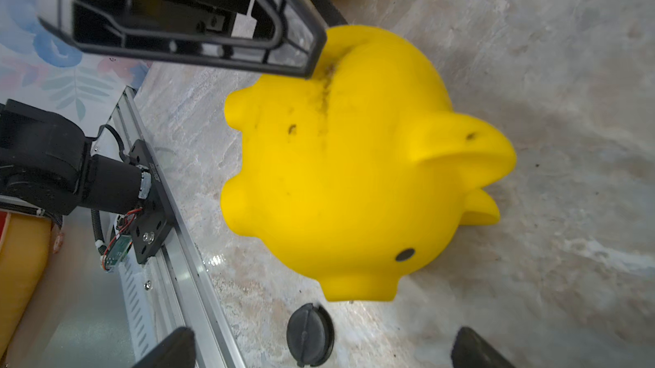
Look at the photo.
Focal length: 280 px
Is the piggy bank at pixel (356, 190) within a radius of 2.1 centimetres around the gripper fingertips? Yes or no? no
